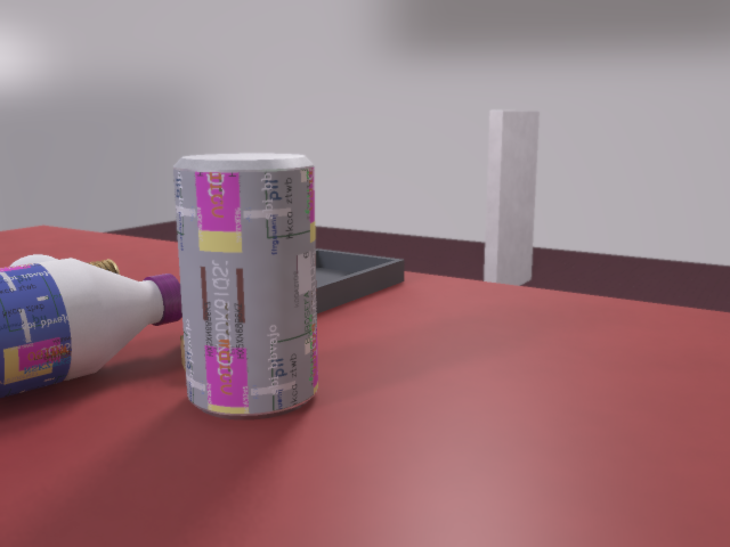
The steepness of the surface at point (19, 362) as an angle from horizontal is 76°.
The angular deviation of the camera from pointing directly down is 77°.
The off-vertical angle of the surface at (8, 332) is 14°.
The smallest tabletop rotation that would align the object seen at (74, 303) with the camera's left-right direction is 45°.
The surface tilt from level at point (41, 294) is 48°.
